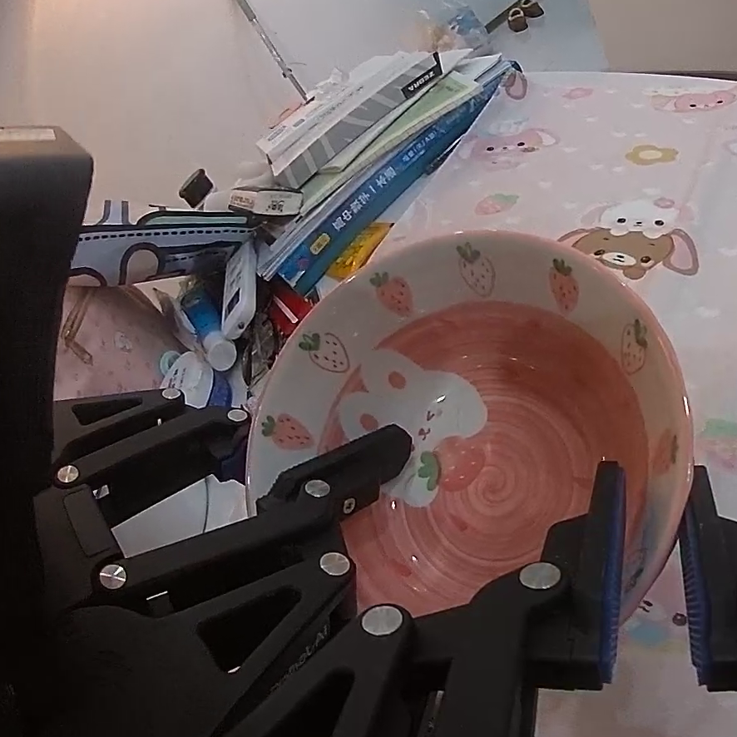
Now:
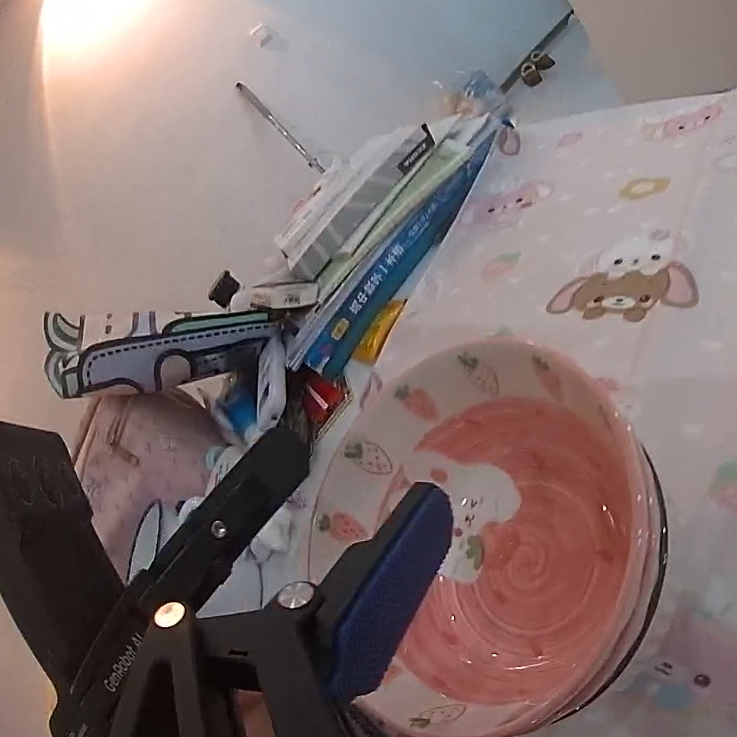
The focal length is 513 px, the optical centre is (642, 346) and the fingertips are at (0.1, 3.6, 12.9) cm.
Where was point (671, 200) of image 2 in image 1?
[678, 171]
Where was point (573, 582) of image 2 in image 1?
[546, 510]
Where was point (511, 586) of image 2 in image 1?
[473, 512]
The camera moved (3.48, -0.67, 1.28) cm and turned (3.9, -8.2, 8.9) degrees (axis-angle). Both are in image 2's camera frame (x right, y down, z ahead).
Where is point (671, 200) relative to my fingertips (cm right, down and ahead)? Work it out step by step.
Match in image 1: (678, 171)
Lens distortion: small
Corrected for the turn = (678, 171) rotated by (-3.9, 8.2, -8.9) degrees = (726, 197)
Disparity in x = 726 - 671 = 55 px
Pixels from centre = 726 - 642 = 84 px
Depth = (focal length * move right - pixels from centre * move ahead) / disparity = (513 * 3.48 - 84 * 1.28) / 55 = (1785.24 - 107.52) / 55 = 1677.72 / 55 = 30.5 cm
Right of the camera: about 1.8 cm
Down from the camera: about -9.0 cm
From the fingertips = (right, down, depth) - fingertips = (1.8, -9.0, 30.5) - (0.1, 3.6, 12.9) = (1.7, -12.6, 17.6) cm
Is that point where the fingertips would close? no
